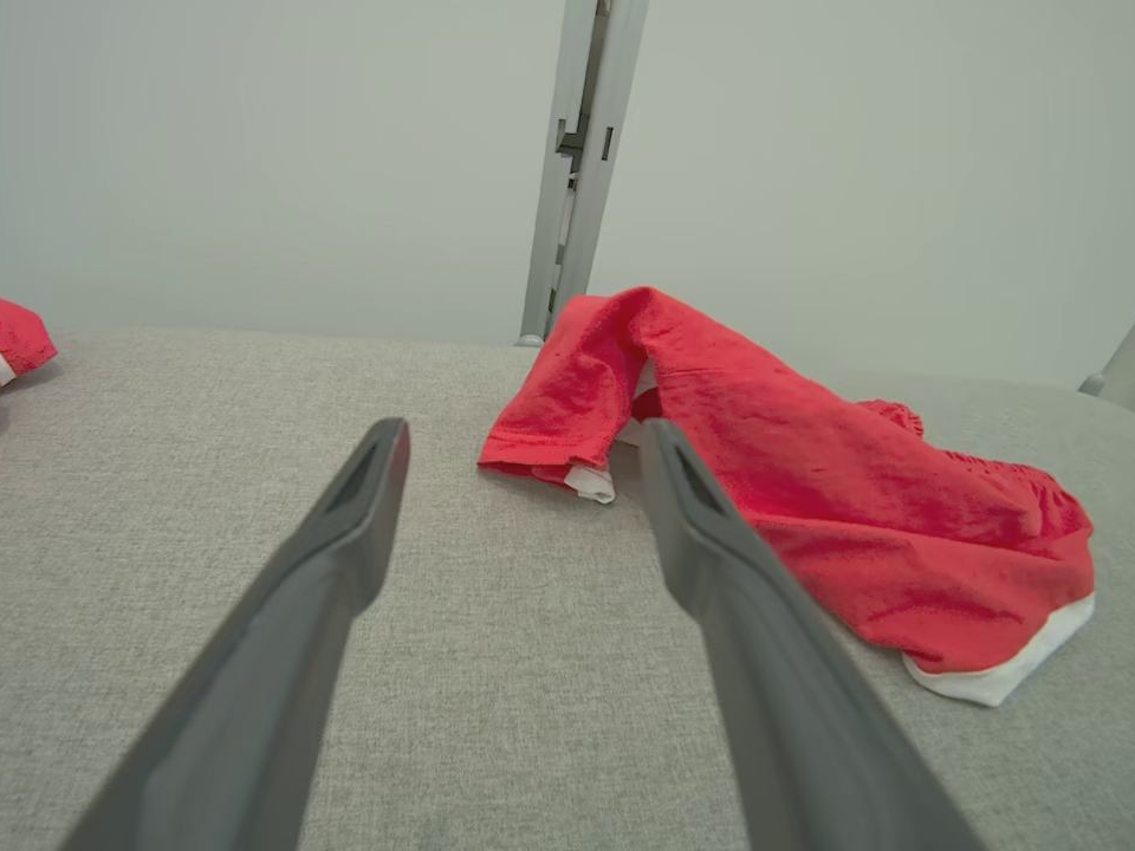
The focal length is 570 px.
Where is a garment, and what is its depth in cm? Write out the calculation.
Pixel: (929, 539)
Edges: (538, 357), (1079, 626)
Apparent size = √((1079 - 538)² + (626 - 357)²) = 604 px
Real size ≈ 26.5 cm
Depth = focal length × real size / apparent size = 570 × 26.5 / 604 = 25.0 cm
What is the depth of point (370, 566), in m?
0.081
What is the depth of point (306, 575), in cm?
7.1
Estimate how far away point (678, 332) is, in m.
0.244
